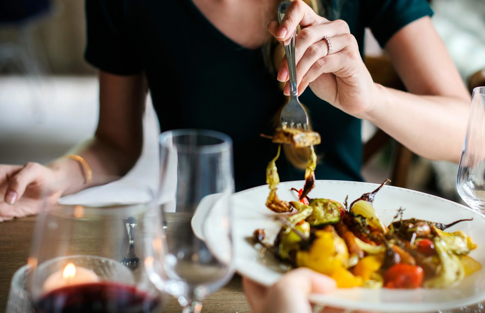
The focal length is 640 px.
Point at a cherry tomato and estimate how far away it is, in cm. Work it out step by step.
Location: (404, 276)
Edge pixels: (384, 277), (424, 275)
Size in pixels = √((424 − 384)² + (277 − 275)²) = 40 px
Physical size ≈ 3.1 cm
Distance = focal length × physical size / size in pixels = 640 × 3.1 / 40 = 49.6 cm
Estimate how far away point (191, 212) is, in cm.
44.5
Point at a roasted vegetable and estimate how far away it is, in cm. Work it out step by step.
Location: (421, 222)
Edge pixels: (389, 226), (472, 219)
Size in pixels = √((472 − 389)² + (226 − 219)²) = 83 px
Physical size ≈ 7.6 cm
Distance = focal length × physical size / size in pixels = 640 × 7.6 / 83 = 58.6 cm
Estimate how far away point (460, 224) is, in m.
0.602
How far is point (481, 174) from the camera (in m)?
0.619
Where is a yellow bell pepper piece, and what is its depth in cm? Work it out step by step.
Location: (324, 254)
Edge pixels: (296, 263), (346, 246)
Size in pixels = √((346 − 296)² + (263 − 246)²) = 53 px
Physical size ≈ 4.3 cm
Distance = focal length × physical size / size in pixels = 640 × 4.3 / 53 = 51.9 cm
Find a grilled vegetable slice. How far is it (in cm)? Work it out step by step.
Location: (273, 187)
Edge pixels: (278, 146), (278, 212)
Size in pixels = 212 − 146 = 66 px
Physical size ≈ 6.4 cm
Distance = focal length × physical size / size in pixels = 640 × 6.4 / 66 = 62.1 cm
